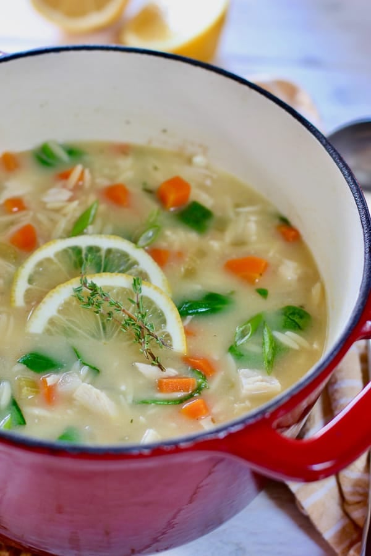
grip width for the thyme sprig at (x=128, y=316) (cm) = 2
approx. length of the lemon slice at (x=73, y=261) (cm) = 5
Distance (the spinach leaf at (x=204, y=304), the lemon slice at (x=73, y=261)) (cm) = 6
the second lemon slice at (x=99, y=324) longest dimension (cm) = 5
